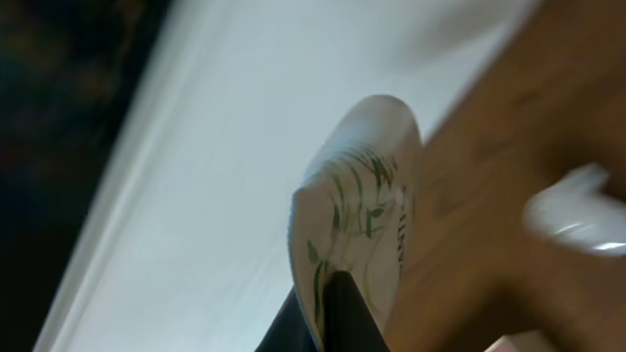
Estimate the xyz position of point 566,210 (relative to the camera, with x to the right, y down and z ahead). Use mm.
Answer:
(216, 29, 336)

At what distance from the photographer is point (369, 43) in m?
0.435

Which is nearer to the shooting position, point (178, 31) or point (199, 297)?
point (178, 31)

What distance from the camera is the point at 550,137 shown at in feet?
1.536

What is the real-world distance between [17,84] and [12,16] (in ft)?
0.228

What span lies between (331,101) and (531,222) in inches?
10.86

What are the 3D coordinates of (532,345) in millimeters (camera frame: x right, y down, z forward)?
(221, 170, 403)

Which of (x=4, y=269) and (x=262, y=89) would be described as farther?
(x=4, y=269)

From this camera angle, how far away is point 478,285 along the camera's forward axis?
1.654 ft

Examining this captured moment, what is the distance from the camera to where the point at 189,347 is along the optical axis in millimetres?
702

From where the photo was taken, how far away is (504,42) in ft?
1.710

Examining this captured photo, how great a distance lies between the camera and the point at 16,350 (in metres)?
0.642

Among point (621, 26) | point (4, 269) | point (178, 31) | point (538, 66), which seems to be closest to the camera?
point (178, 31)

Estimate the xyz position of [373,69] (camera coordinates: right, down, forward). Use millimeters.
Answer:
(71, -124, 461)

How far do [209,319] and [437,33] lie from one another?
21.67 inches

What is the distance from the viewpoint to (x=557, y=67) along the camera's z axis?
474 millimetres

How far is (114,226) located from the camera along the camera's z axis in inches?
19.38

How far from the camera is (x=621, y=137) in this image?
41.3cm

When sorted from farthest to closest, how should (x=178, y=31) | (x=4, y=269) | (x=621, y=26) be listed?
(x=4, y=269) → (x=621, y=26) → (x=178, y=31)

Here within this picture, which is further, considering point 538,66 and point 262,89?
point 538,66

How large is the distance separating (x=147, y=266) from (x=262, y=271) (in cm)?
17.7

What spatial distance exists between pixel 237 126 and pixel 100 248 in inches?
9.71

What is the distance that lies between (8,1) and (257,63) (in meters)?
0.238
